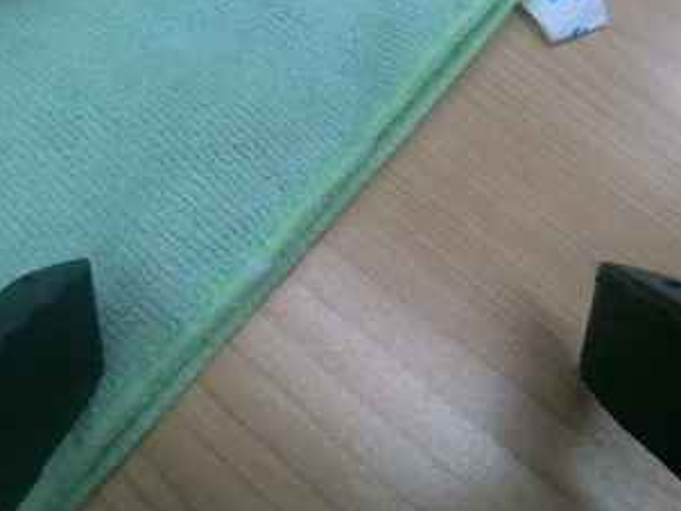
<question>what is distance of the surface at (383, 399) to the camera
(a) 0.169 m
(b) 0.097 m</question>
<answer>b</answer>
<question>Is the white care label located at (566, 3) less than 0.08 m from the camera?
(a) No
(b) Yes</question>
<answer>a</answer>
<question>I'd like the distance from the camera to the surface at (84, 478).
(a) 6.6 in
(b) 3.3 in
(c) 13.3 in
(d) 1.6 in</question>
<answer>b</answer>
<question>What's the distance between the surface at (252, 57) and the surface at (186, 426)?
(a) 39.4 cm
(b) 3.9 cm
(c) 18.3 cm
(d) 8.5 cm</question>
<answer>d</answer>
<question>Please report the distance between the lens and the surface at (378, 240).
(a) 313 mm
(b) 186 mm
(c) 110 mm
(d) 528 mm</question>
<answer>c</answer>
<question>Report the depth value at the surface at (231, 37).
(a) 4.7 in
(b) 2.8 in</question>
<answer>a</answer>
